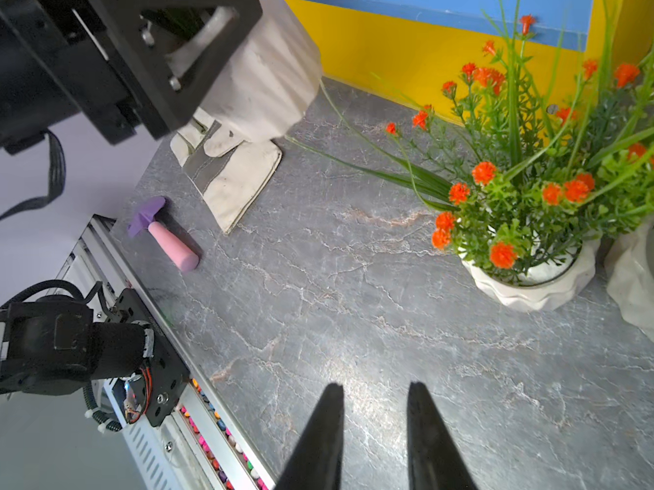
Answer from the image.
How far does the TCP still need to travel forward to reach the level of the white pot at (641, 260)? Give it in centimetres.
roughly 8.8 cm

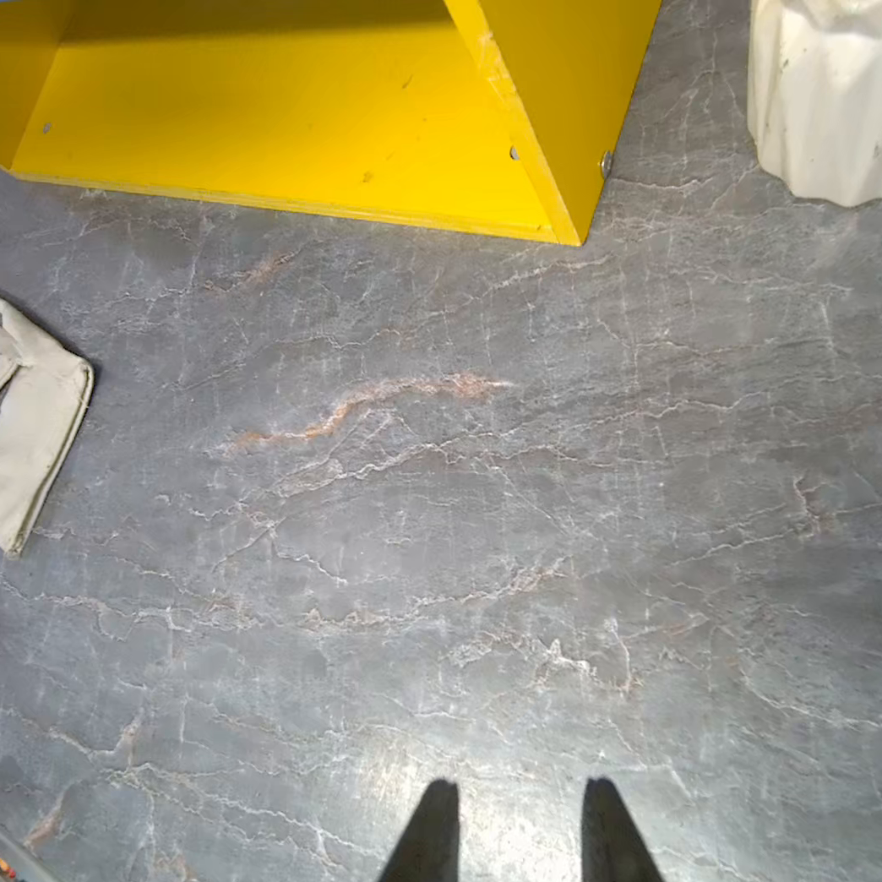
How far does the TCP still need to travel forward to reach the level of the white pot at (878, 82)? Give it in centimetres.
roughly 14.7 cm

